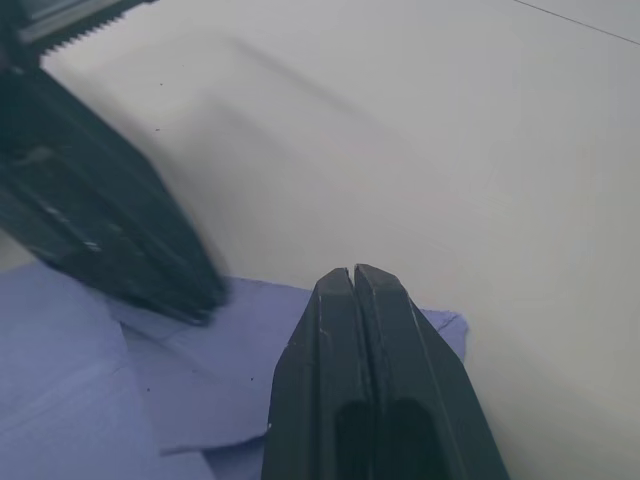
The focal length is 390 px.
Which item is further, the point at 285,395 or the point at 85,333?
the point at 85,333

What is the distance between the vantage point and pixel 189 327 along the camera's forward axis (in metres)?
0.10

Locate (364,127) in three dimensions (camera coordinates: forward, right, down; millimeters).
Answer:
(138, 16, -39)

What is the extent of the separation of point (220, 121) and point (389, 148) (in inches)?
2.48

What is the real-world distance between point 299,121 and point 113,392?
102 mm

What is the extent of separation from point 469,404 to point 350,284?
32 millimetres

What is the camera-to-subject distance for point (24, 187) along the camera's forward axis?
0.08 metres

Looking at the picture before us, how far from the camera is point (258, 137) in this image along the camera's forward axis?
0.14m

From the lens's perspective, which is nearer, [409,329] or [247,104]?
[409,329]

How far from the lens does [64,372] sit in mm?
94

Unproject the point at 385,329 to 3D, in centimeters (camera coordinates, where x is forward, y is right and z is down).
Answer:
(6.7, 1.1, 1.6)

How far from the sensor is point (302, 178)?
0.12m

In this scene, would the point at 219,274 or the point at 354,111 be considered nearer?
the point at 219,274

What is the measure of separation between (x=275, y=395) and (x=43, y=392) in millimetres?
68

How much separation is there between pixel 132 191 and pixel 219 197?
0.101ft

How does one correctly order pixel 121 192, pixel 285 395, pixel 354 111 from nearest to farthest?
pixel 285 395 → pixel 121 192 → pixel 354 111

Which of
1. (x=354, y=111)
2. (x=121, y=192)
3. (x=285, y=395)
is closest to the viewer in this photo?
(x=285, y=395)

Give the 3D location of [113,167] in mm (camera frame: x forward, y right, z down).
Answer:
(92, -49, -17)

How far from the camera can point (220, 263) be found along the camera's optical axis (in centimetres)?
10.4

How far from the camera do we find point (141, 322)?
99 mm

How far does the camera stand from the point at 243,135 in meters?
0.14

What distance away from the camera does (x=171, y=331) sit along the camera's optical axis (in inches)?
3.86
